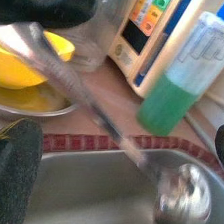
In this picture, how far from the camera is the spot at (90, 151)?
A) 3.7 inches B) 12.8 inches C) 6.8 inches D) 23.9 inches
B
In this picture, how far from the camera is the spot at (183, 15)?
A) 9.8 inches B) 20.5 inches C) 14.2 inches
C
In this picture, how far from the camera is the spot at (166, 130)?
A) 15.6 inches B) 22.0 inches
A
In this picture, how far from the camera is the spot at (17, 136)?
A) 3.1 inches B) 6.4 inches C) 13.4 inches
A
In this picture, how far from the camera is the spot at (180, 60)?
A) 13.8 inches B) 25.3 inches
A
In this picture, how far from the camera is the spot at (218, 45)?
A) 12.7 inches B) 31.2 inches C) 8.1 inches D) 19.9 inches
A
